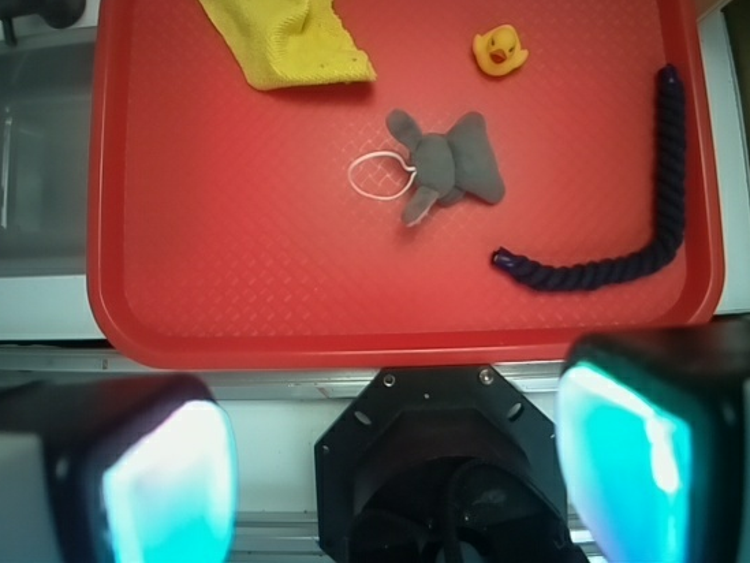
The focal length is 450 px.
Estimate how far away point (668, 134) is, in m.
0.28
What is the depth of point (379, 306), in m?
0.28
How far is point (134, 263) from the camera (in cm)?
28.5
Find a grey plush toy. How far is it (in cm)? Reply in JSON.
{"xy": [456, 160], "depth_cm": 26.0}
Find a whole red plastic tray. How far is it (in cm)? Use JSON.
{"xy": [232, 278], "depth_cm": 28.4}
